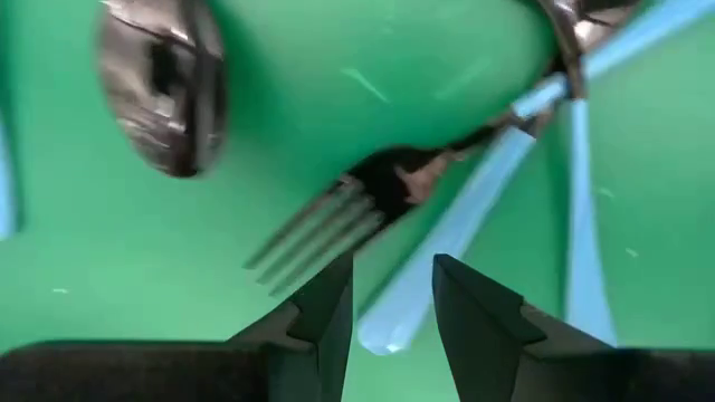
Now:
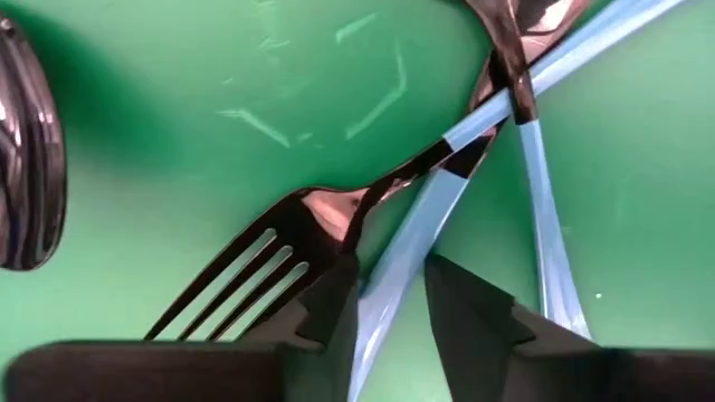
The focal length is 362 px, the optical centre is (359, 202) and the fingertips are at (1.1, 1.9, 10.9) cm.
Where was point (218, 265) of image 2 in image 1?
[311, 206]
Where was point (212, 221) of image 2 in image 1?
[316, 166]
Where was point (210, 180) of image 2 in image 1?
[322, 130]
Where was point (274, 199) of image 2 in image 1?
[367, 151]
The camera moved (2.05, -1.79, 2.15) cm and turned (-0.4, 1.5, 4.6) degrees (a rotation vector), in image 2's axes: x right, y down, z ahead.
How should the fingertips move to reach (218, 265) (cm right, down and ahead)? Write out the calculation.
Same point in image 1: (311, 206)
Lens distortion: small
Corrected for the turn = (311, 206) rotated by (0.4, -1.5, -4.6) degrees = (302, 208)
Shift in x = 302 - 218 = 84 px
Pixels from centre = 302 - 359 = -57 px
Depth = (focal length * move right - pixels from centre * move ahead) / shift = (362 * 2.05 - (-57) * 2.15) / 84 = (742.1 - (-122.55)) / 84 = 864.65 / 84 = 10.3 cm
Right of the camera = (x - centre x) * depth / focal length = (218 - 359) * 10.3 / 362 = -4.0 cm
Down from the camera = (y - centre y) * depth / focal length = (265 - 202) * 10.3 / 362 = 1.8 cm
Offset = (right, down, depth) - fingertips = (-4.0, 1.8, 10.3) - (1.1, 1.9, 10.9) = (-5.1, -0.1, -0.6) cm
Between the fingers? no
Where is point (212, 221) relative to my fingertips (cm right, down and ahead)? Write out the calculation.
Same point in image 1: (316, 166)
Lens distortion: small
Corrected for the turn = (316, 166) rotated by (0.4, -1.5, -4.6) degrees = (303, 167)
Shift in x = 303 - 212 = 91 px
Pixels from centre = 303 - 359 = -56 px
Depth = (focal length * move right - pixels from centre * move ahead) / shift = (362 * 2.05 - (-56) * 2.15) / 91 = (742.1 - (-120.4)) / 91 = 862.5 / 91 = 9.5 cm
Right of the camera = (x - centre x) * depth / focal length = (212 - 359) * 9.5 / 362 = -3.9 cm
Down from the camera = (y - centre y) * depth / focal length = (221 - 202) * 9.5 / 362 = 0.5 cm
Offset = (right, down, depth) - fingertips = (-3.9, 0.5, 9.5) - (1.1, 1.9, 10.9) = (-5.0, -1.4, -1.4) cm
Between the fingers? maybe
